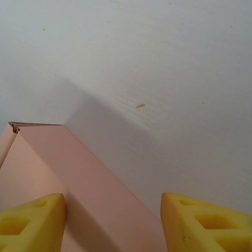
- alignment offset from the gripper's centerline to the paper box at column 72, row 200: 1.7 cm left, 0.6 cm up.
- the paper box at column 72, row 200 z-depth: 8.7 cm.
